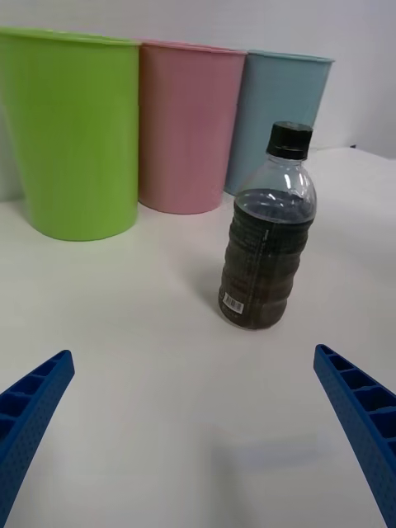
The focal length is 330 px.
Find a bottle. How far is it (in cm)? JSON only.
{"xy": [270, 226], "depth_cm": 25.2}
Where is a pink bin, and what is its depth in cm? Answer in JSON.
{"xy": [189, 107], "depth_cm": 41.8}
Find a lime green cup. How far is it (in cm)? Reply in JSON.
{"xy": [73, 125], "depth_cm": 34.1}
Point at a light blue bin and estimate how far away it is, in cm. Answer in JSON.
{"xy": [267, 88], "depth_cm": 47.1}
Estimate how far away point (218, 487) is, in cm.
20.0
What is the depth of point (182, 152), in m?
0.452
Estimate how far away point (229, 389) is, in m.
0.258
